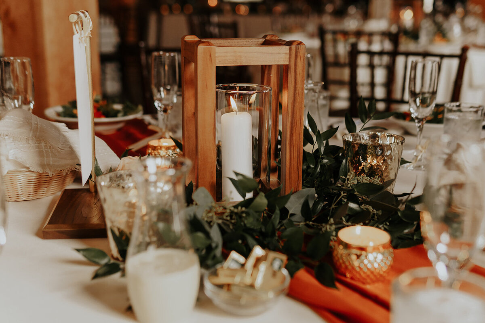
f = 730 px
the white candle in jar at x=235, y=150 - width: 5cm
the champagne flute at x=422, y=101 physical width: 6cm
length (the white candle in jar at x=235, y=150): 17cm
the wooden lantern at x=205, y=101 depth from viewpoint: 113cm
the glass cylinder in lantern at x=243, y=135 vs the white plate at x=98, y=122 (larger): the white plate
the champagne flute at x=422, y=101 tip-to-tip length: 25cm
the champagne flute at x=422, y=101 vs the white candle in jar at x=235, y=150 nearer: the white candle in jar
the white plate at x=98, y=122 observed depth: 177cm
